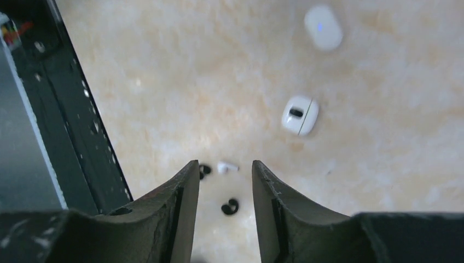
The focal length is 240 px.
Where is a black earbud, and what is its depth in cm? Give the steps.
Pixel: (229, 208)
Edges: (224, 213), (238, 201)
Size in the image = √((238 - 224)² + (213 - 201)²) = 18 px
Physical size ≈ 2.8 cm
Depth = focal length · physical size / size in the image = 240 · 2.8 / 18 = 37.3 cm
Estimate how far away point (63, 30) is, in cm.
42.3
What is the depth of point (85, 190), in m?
0.40
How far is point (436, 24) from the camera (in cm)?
31.6
